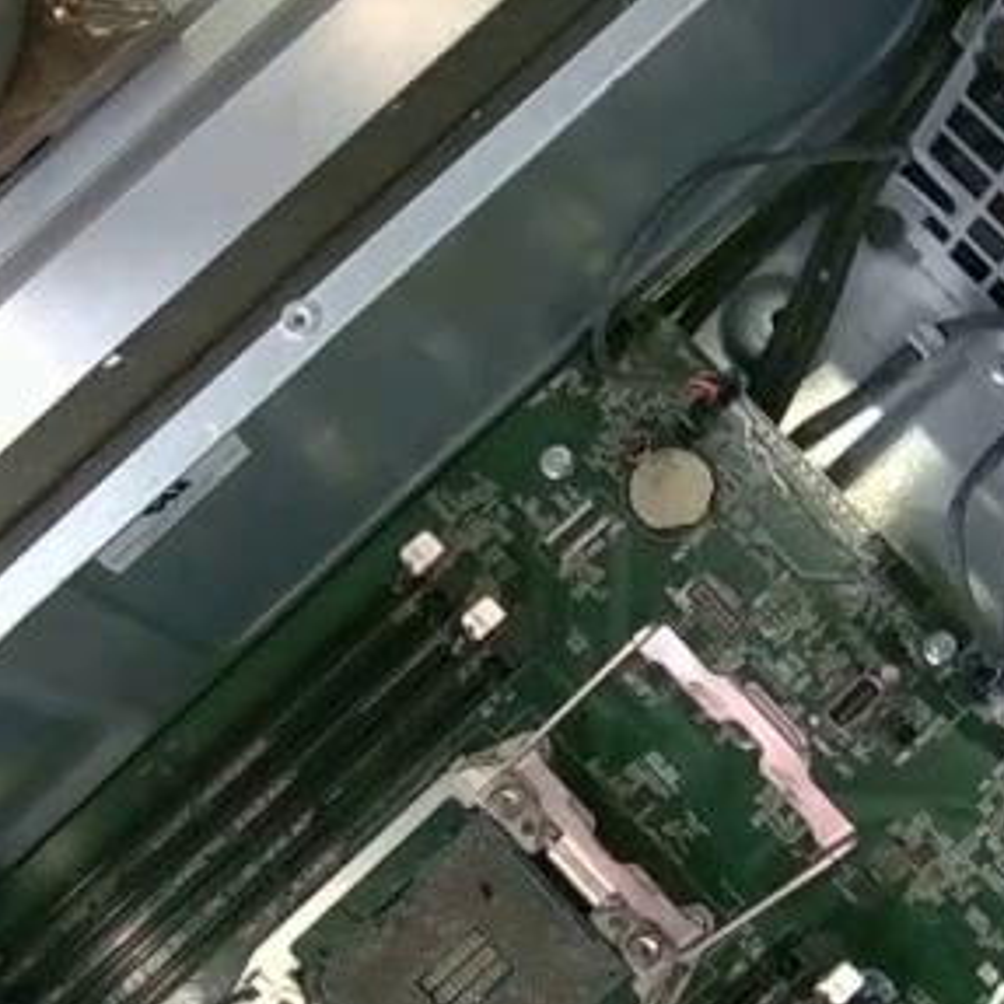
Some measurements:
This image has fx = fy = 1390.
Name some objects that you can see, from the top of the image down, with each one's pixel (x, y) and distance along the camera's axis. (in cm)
1. black cable: [624, 271]; 30.3 cm
2. black cable: [890, 376]; 34.8 cm

